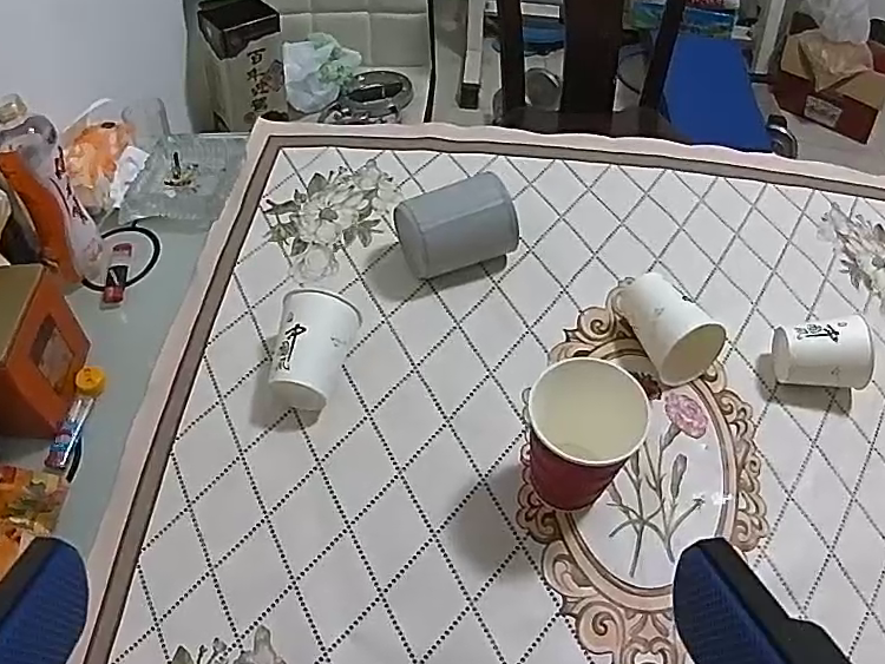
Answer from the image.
Looking at this image, is the orange box at 18,353 placed to the right or the left of the grey cup at 454,223?
Left
Which way along the image's horizontal axis does the red paper cup at 578,447 need to go to meet the orange box at 18,353? Reply with left or right.
Left
Does the grey cup at 454,223 measure under 13 cm across? Write 1 for yes and 0 for no.
1
